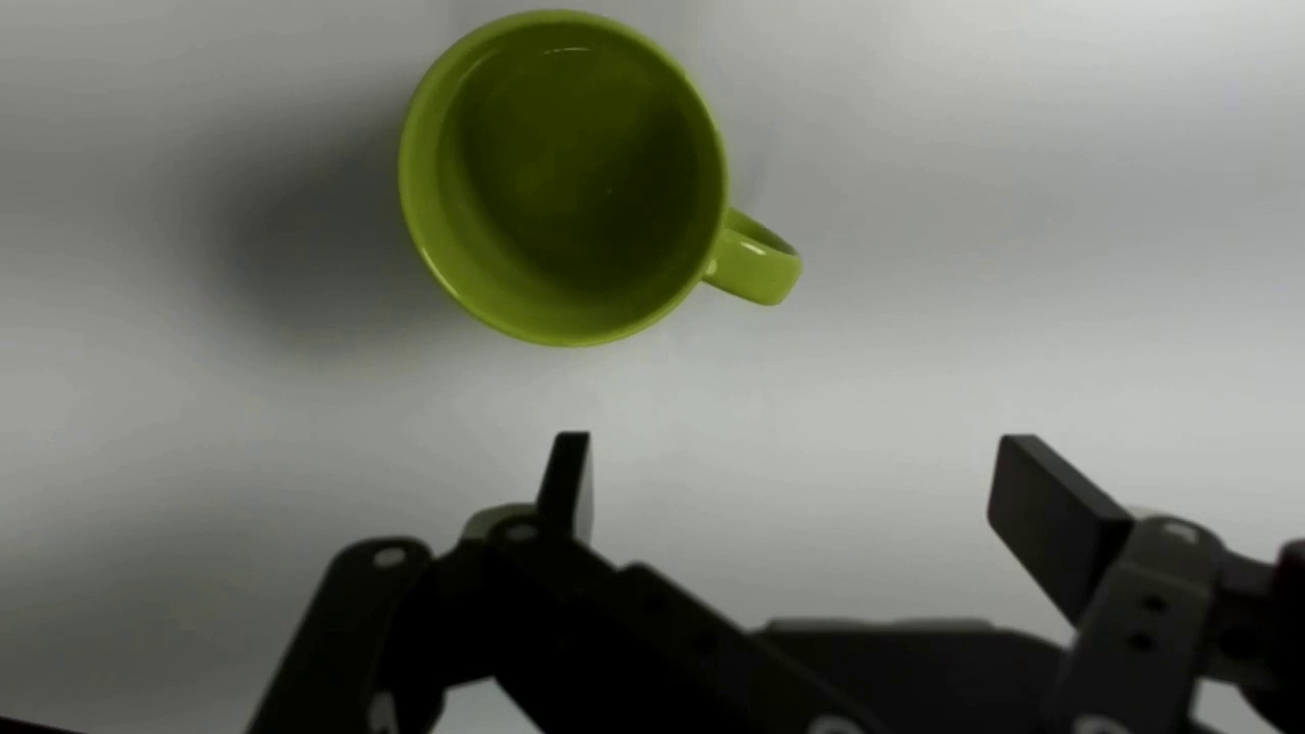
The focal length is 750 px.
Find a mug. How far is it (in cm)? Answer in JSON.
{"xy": [572, 172], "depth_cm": 28.0}
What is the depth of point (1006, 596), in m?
0.374
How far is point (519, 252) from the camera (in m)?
0.265
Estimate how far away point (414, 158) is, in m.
0.192
